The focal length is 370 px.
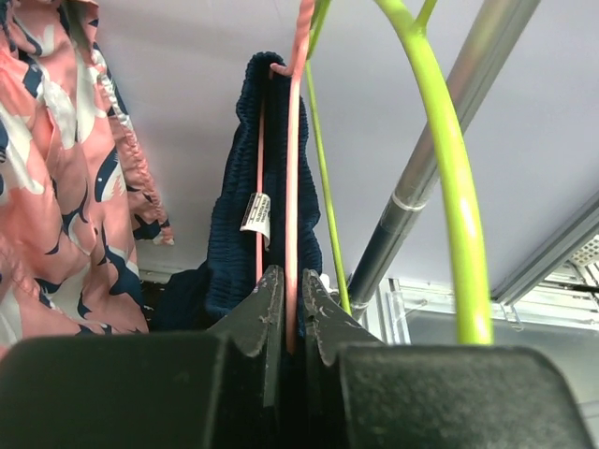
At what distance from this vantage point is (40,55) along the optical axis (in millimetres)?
256

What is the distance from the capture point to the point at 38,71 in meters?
0.230

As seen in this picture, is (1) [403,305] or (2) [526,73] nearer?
(2) [526,73]

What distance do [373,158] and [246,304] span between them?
0.409 metres

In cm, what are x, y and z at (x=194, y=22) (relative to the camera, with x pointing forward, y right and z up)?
(35.9, -10.6, 20.4)

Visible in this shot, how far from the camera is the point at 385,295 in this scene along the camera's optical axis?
64.4 cm

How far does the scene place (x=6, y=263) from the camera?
7.99 inches

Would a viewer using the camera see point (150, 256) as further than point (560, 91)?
Yes

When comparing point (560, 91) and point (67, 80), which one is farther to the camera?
point (560, 91)

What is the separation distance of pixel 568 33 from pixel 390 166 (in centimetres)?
22.2

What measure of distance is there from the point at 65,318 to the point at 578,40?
52.6 cm

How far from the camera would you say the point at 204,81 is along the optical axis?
1.328ft

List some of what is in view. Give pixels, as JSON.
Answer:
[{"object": "navy shorts", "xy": [235, 225]}, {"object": "pink hanger", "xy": [292, 140]}]

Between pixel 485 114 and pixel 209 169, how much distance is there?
0.353 m

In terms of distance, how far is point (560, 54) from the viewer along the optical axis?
14.66 inches

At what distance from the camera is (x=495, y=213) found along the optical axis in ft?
1.780

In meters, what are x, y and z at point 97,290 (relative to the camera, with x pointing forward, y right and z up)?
(0.367, -0.206, -0.063)

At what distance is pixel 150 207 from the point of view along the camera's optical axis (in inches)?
20.88
